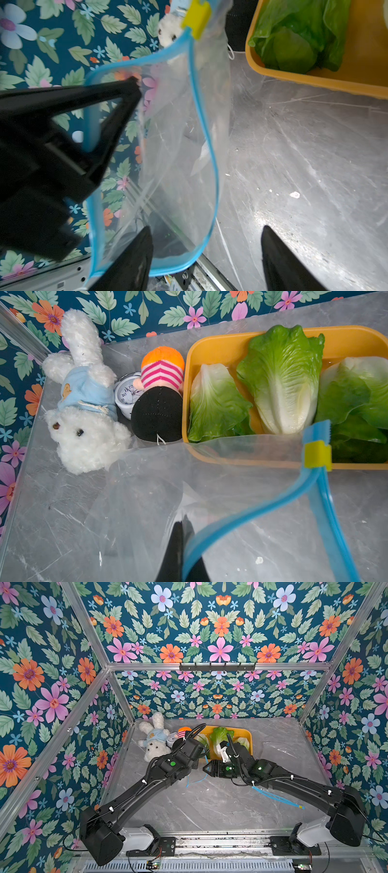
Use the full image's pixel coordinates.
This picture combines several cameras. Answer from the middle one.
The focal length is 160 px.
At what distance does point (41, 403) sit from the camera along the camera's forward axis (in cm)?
41.0

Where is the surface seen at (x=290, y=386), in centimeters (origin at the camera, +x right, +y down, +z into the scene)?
(15.4, -7.5, 27.2)

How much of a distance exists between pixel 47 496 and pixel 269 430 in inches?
18.37

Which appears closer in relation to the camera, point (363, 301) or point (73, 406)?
point (73, 406)

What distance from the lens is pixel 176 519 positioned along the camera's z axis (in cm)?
29.6

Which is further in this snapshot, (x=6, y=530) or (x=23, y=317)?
(x=23, y=317)

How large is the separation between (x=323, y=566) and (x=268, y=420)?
0.23 metres

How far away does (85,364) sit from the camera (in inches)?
12.54

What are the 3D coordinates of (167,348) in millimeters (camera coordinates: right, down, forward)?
(-51, -156, 308)

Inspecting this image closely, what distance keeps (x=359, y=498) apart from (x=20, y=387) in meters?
0.80

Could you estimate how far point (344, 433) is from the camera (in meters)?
0.25

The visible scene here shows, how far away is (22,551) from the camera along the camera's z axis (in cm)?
29.8

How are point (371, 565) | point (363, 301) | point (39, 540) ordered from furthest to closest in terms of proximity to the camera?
1. point (363, 301)
2. point (39, 540)
3. point (371, 565)

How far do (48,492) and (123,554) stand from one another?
21.2 cm

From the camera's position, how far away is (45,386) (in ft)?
1.42

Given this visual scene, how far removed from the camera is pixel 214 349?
36.0cm

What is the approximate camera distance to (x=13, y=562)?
29.3cm
